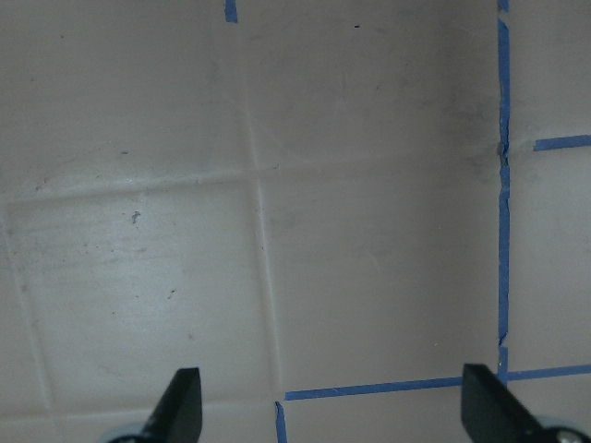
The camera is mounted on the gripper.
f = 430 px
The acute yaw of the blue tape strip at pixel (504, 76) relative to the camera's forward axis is 9°.
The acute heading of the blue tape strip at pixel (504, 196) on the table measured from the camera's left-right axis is 85°.
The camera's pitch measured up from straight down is 12°.
